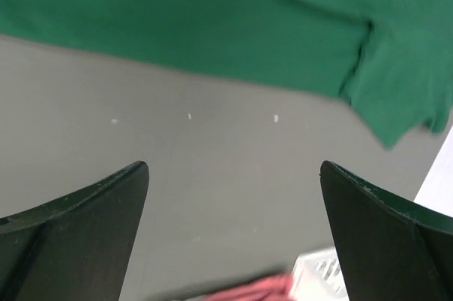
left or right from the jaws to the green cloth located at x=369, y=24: Right.
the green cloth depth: 34.1 cm.
